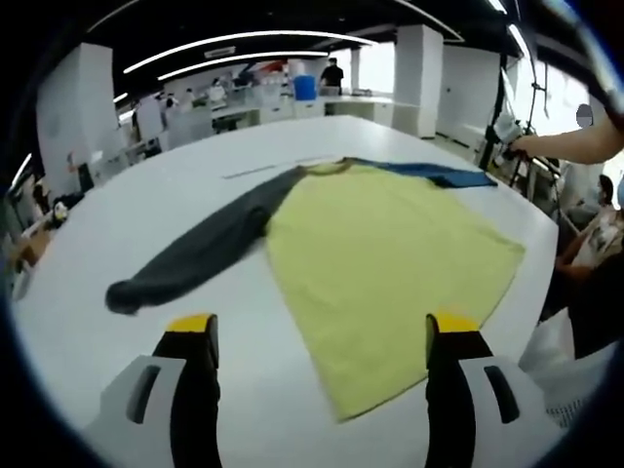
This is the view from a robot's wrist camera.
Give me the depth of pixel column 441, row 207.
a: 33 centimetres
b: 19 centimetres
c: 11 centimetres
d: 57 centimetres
a

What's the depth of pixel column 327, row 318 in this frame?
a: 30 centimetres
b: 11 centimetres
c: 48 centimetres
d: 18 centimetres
d

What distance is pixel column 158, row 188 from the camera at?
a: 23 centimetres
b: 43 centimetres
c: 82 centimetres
b

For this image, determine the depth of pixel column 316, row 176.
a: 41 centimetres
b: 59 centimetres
a

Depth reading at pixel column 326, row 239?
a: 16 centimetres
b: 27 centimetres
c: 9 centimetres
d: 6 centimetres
b

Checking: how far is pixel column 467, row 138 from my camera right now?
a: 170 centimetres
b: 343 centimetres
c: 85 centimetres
b

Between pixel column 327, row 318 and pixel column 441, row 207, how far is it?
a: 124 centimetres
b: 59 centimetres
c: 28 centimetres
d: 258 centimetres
c

